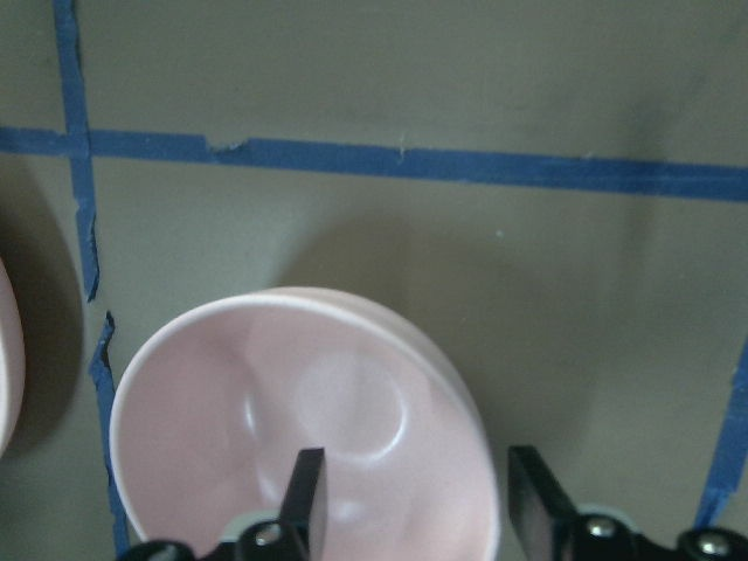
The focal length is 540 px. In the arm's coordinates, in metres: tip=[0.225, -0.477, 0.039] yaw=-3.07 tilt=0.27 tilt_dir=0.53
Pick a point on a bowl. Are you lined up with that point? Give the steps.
Bowl: at (253, 379)
Going straight down, the gripper lands at: (433, 425)
Gap right in the image ≈ -0.069 m
Gap up in the image ≈ 0.011 m
Image right, in the arm's axes = (cos(yaw), sin(yaw)) = (cos(-3.07), sin(-3.07)) = (-0.997, -0.072)
Image up, in the arm's axes = (-sin(yaw), cos(yaw)) = (0.072, -0.997)
Move = gap right × image right + gap up × image up = -0.069 × (-0.997, -0.072) + 0.011 × (0.072, -0.997) = (0.070, -0.006) m
Target = tip + move = (0.225, -0.477) + (0.070, -0.006) = (0.295, -0.483) m
Distance to move = √(0.070² + (-0.006)²) = 0.070 m
Lined up (within 0.02 m)? 0.070 ≥ 0.02, so no
